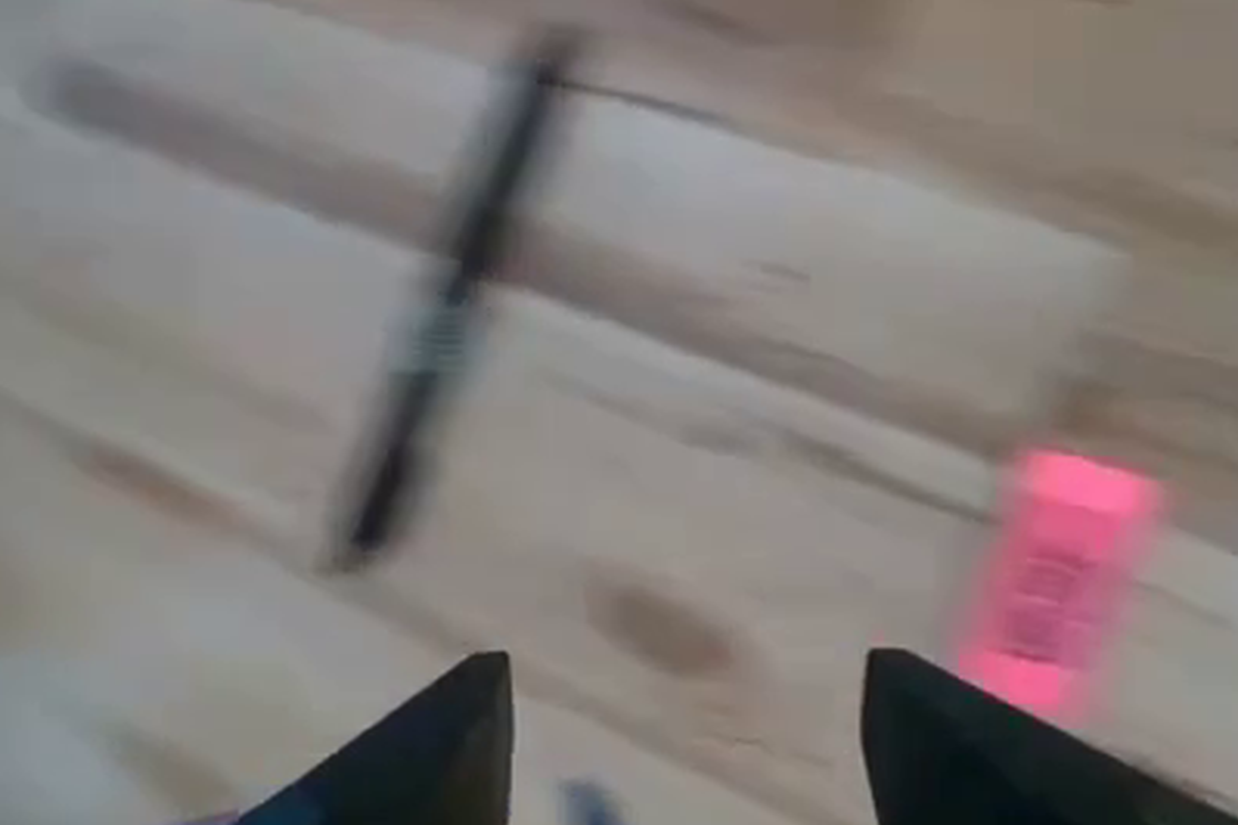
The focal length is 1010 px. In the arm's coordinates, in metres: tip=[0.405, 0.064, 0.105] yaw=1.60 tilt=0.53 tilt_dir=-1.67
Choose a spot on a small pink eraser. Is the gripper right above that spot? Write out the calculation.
Small pink eraser: pixel (1087, 503)
Spot straight below the gripper: (936, 478)
Gap right in the picture ≈ 0.027 m
Gap up in the picture ≈ -0.002 m
Picture right, in the arm's axes = (cos(yaw), sin(yaw)) = (cos(1.60), sin(1.60)) = (-0.029, 1.000)
Picture up, in the arm's axes = (-sin(yaw), cos(yaw)) = (-1.000, -0.029)
Move = gap right · picture right + gap up · picture up = 0.027 · (-0.029, 1.000) + (-0.002) · (-1.000, -0.029) = (0.001, 0.027) m
Target = tip + move = (0.405, 0.064) + (0.001, 0.027) = (0.406, 0.091) m
Distance to move = √(0.001² + 0.027²) = 0.027 m
Lined up (within 0.02 m)? 0.027 ≥ 0.02, so no
